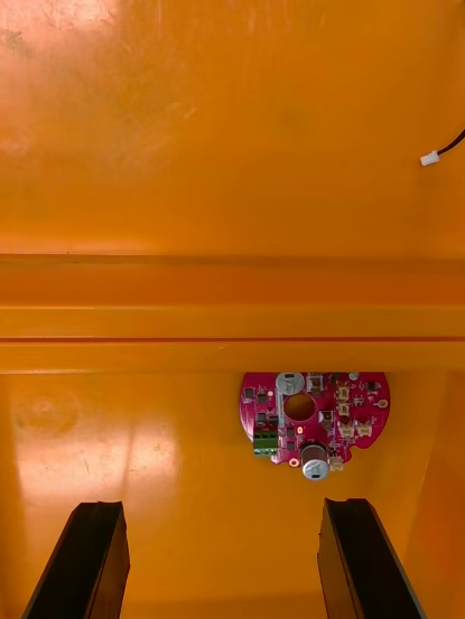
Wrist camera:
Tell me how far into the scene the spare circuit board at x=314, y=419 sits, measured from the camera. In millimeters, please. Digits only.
275

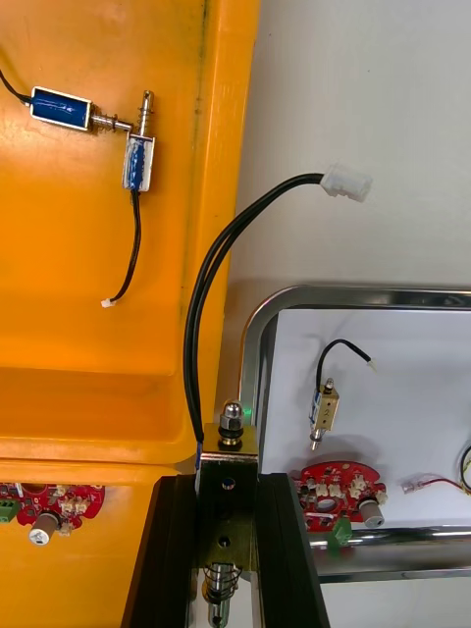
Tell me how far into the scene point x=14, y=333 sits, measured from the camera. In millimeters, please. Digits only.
254

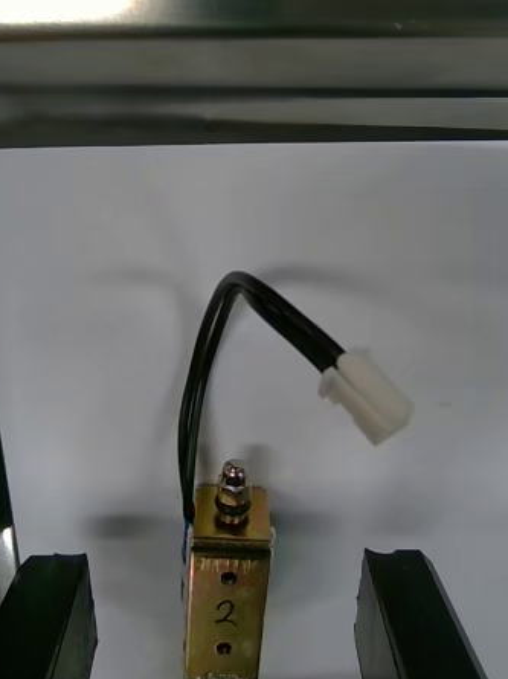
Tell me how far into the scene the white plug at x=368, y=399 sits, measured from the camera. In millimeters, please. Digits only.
60

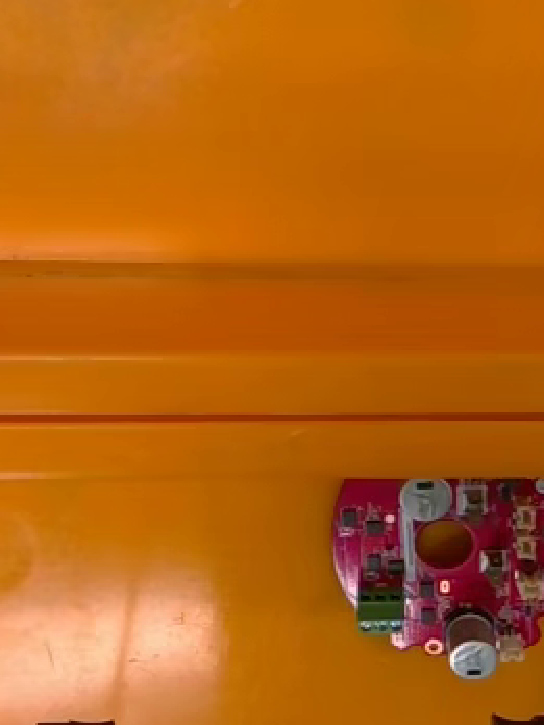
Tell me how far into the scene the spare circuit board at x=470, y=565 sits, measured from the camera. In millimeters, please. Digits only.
272

